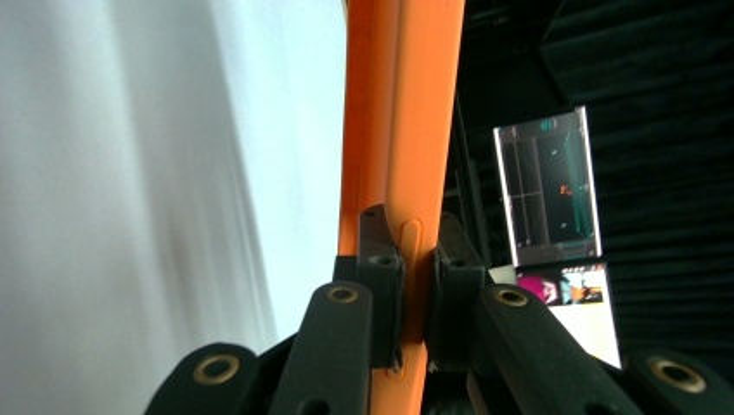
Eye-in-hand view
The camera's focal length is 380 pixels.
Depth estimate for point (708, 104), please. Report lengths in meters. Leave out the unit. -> 1.416
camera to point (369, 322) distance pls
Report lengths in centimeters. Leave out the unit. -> 6.2
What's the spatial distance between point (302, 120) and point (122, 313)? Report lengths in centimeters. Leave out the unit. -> 18.6
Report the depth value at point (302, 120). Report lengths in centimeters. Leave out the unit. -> 27.7
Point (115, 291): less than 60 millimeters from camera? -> no
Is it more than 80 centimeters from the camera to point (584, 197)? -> yes
